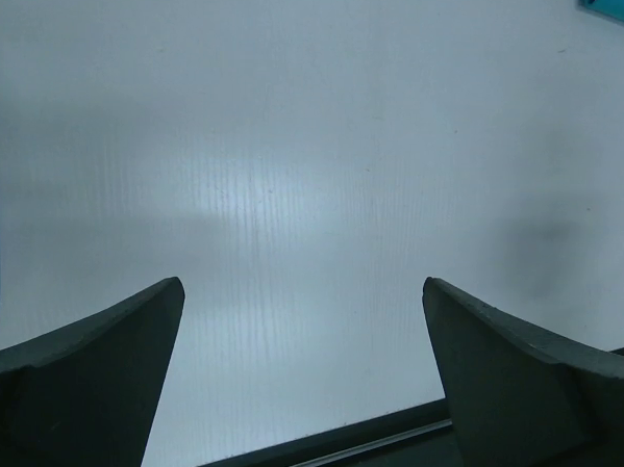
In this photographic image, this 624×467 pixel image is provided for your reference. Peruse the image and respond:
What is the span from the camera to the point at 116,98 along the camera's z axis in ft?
0.85

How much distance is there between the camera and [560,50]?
0.41 m

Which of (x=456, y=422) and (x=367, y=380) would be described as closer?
(x=456, y=422)

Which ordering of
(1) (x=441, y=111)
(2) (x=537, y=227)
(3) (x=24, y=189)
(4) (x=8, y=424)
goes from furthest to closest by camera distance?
(2) (x=537, y=227) → (1) (x=441, y=111) → (3) (x=24, y=189) → (4) (x=8, y=424)

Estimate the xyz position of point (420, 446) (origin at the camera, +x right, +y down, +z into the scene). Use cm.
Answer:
(10.7, 21.4, 40.1)

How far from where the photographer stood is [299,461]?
1.151 feet

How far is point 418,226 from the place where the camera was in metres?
0.36

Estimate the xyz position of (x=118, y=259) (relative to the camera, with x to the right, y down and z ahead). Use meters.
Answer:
(-0.132, 0.018, 0.271)

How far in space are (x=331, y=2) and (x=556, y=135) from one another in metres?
0.27

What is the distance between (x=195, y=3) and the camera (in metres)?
0.27

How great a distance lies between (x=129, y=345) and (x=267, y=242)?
0.21 metres

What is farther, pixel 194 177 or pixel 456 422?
pixel 194 177

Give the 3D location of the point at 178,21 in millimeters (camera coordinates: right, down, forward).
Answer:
(-89, -142, 270)

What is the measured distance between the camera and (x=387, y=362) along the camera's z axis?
14.75 inches

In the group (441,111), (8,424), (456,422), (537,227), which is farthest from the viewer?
(537,227)

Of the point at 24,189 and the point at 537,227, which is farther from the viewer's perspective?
the point at 537,227

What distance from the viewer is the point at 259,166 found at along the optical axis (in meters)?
0.30

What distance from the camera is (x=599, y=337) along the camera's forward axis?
0.51 meters

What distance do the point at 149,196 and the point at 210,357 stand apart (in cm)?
12.8

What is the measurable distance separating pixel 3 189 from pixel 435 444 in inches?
16.92

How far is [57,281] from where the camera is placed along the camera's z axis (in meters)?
0.26

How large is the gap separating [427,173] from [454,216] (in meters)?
0.05
